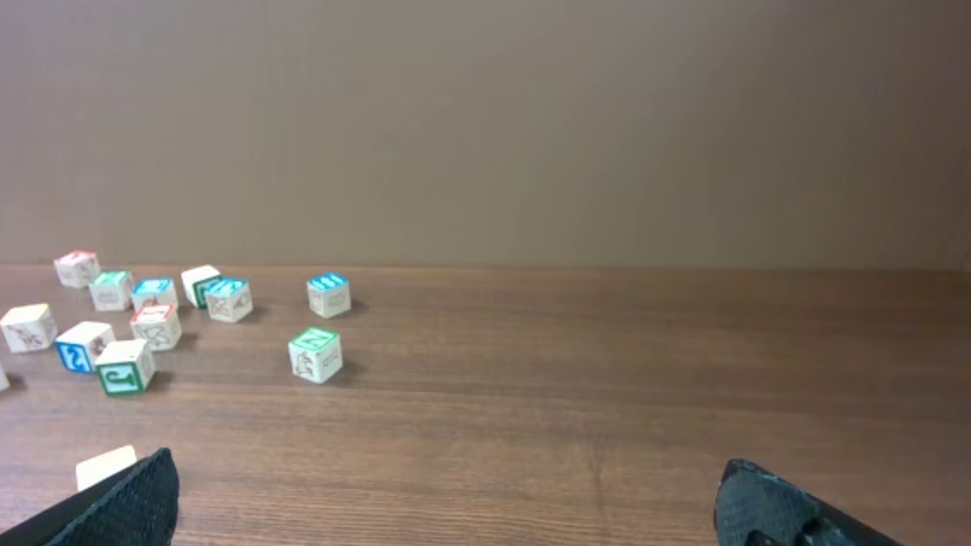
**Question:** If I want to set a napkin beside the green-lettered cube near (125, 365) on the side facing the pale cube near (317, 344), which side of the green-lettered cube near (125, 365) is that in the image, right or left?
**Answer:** Right

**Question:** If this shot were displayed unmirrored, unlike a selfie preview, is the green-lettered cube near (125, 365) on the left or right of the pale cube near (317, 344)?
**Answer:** Left

